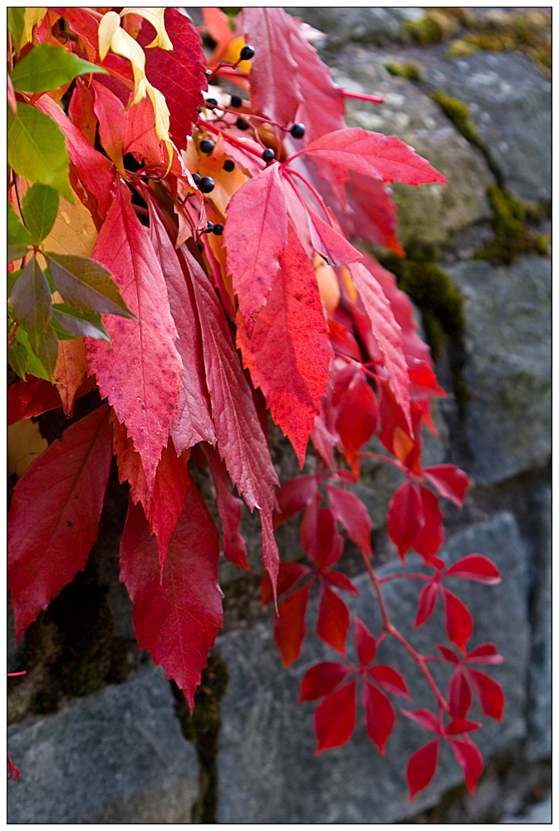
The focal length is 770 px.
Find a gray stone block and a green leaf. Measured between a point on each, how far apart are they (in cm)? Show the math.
Gray stone block: pixel (357, 767), depth ≈ 51.8 cm
Green leaf: pixel (38, 149), depth ≈ 26.0 cm
Offset in the image plane ≈ 35.4 cm
Depth offset = 51.8 − 26.0 = 25.8 cm
Distance = √(offset in the image plane² + depth offset²) = √(35.4² + 25.8²) = 43.8 cm
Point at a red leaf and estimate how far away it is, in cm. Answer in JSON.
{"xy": [137, 341], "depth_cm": 29.4}
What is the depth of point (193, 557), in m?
0.341
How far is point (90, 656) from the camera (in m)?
0.424
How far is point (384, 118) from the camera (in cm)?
57.6
